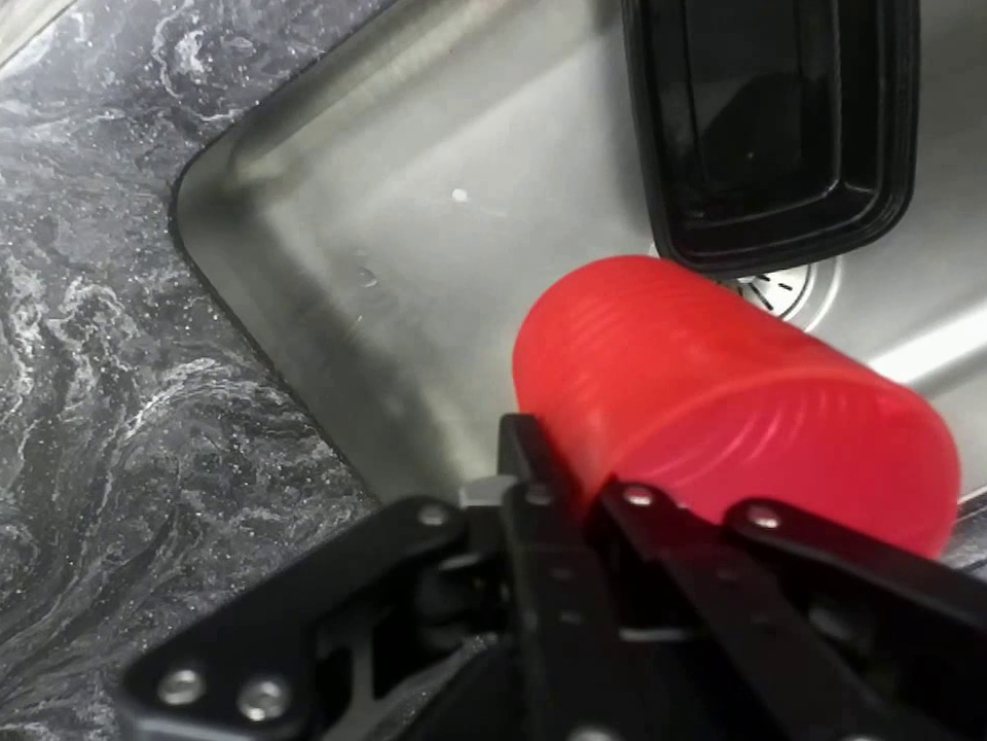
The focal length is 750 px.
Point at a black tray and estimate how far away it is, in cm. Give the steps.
Location: (772, 80)
Opposite edges: (640, 138), (915, 138)
Size in pixels = 915 − 640 = 275 px
Real size ≈ 16.3 cm
Depth = focal length × real size / size in pixels = 750 × 16.3 / 275 = 44.5 cm
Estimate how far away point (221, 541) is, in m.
0.483
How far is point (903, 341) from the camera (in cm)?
54.3
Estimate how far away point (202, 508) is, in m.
0.471
